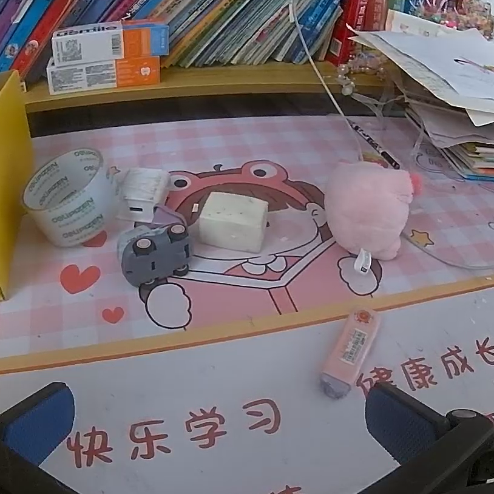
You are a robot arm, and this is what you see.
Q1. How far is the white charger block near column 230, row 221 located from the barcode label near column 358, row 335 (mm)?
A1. ~140 millimetres

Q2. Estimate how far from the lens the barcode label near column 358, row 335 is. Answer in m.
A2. Close to 0.308 metres.

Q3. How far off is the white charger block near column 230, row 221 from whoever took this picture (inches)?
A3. About 14.6 inches.

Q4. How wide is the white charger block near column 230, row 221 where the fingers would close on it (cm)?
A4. It's about 5.6 centimetres across.

